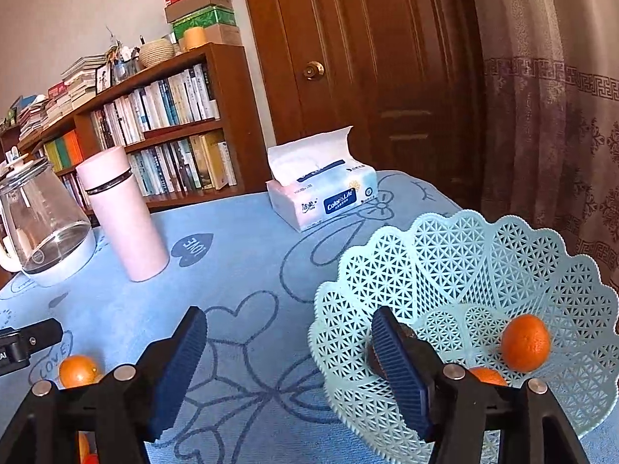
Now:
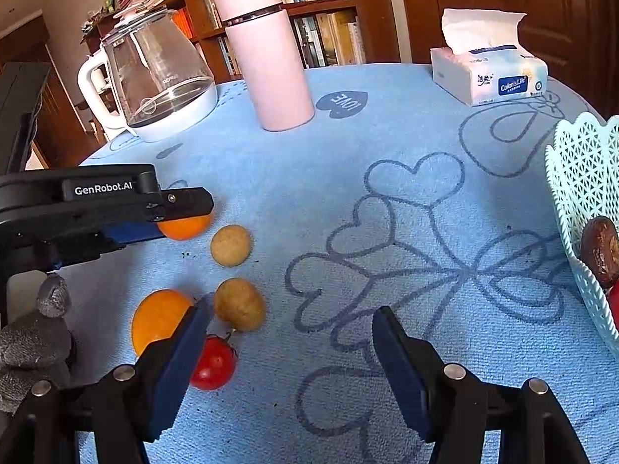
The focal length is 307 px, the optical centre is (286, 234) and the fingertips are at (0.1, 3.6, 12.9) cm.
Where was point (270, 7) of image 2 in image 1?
[121, 175]
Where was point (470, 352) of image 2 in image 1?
[273, 451]
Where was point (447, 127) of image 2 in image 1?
[272, 262]
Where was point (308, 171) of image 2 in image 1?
[156, 321]
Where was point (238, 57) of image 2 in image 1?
[101, 220]
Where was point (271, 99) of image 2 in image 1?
[130, 254]
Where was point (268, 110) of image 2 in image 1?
[129, 264]
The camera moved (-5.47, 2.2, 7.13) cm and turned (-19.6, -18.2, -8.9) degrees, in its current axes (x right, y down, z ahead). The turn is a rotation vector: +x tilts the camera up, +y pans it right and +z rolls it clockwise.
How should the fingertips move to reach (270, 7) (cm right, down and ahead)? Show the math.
Same point in image 1: (121, 175)
Lens distortion: too large to triangulate
Estimated depth ≈ 22.8 cm
Right of the camera ≈ -1.5 cm
Down from the camera ≈ -21.1 cm
Offset = (right, down, depth) - fingertips = (-1.5, -21.1, 22.8) - (0.1, 3.6, 12.9) = (-1.6, -24.7, 9.9) cm
Between the fingers? no
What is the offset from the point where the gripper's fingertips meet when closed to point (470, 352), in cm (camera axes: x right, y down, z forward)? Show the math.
Same point in image 1: (273, 451)
Lens distortion: too large to triangulate
Estimated depth ≈ 11.6 cm
Right of the camera ≈ 8.5 cm
Down from the camera ≈ 5.5 cm
Offset = (right, down, depth) - fingertips = (8.5, 5.5, 11.6) - (0.1, 3.6, 12.9) = (8.4, 1.9, -1.3) cm
Between the fingers? no
